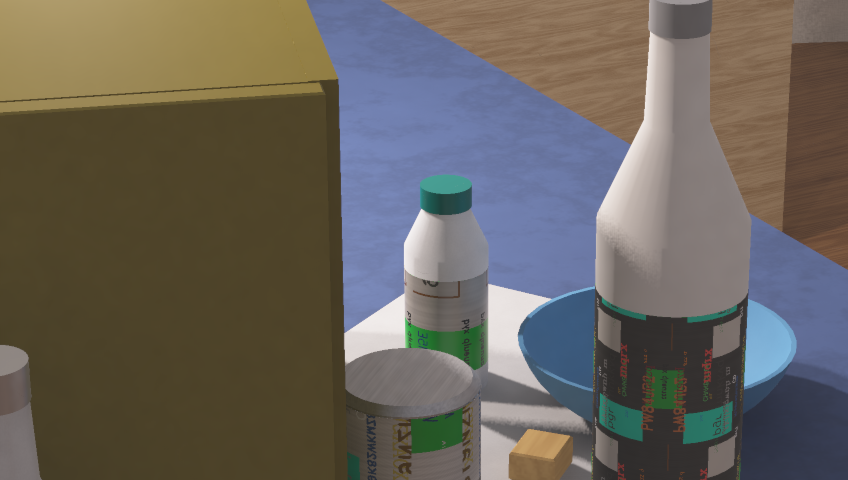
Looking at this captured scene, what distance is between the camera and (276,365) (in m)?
1.109

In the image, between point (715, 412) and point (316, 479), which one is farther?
point (715, 412)

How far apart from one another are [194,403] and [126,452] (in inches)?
1.47

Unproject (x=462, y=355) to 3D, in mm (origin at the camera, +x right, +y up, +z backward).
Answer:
(22, -67, -1472)

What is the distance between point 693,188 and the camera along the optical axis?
1.215 m

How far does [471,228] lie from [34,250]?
43.1 centimetres

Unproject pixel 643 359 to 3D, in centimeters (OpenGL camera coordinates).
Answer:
(10.7, -5.8, -124.1)

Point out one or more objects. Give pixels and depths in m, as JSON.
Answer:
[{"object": "bottle", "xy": [447, 275], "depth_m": 1.451}]

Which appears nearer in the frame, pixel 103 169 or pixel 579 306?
pixel 103 169

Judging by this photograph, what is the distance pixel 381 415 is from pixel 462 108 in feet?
2.425

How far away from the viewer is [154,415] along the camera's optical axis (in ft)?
3.636

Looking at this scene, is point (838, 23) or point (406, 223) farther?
point (838, 23)

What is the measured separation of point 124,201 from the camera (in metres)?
1.068

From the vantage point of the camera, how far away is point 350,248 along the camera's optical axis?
1.692 metres

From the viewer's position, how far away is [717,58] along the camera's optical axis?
11.393ft

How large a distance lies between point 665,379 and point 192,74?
0.301 m

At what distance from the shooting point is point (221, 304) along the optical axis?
3.587 feet

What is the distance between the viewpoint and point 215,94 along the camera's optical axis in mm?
1063
